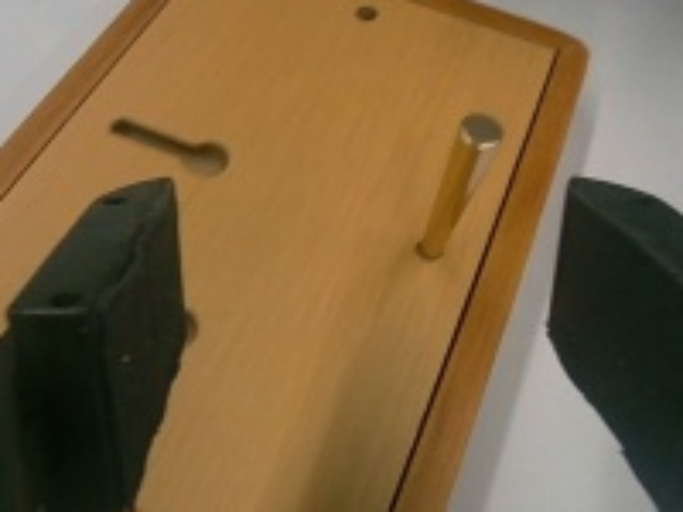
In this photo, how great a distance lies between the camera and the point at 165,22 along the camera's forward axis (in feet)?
0.660

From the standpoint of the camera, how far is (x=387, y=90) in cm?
19.4

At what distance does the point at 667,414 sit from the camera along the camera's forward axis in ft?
0.279

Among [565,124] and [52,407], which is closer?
[52,407]

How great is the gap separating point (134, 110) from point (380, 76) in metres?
0.064

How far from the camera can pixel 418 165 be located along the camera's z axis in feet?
0.594

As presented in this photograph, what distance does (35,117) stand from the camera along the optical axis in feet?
0.586

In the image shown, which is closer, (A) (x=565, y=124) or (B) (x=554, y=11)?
(A) (x=565, y=124)

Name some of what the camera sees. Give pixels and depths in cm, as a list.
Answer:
- board [315,76]: 19.5 cm
- short brass peg [452,192]: 15.6 cm

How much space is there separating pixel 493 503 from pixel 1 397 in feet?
0.391

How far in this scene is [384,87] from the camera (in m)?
0.195

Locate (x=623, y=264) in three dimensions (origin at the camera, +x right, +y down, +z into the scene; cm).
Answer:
(3.5, 0.1, 9.2)

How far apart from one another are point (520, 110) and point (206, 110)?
8.1 cm

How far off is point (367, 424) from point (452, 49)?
11.1cm

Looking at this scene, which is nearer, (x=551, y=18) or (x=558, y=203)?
(x=558, y=203)

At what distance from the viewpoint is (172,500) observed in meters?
0.133

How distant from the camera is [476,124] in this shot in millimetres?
150

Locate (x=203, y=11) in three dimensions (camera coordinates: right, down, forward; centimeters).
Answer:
(-3.8, -6.8, 20.5)
